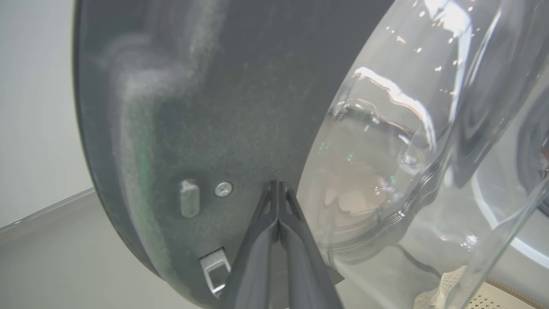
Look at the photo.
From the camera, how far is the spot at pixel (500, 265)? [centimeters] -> About 37.0 centimeters.
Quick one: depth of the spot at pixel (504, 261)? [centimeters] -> About 36.3 centimeters.
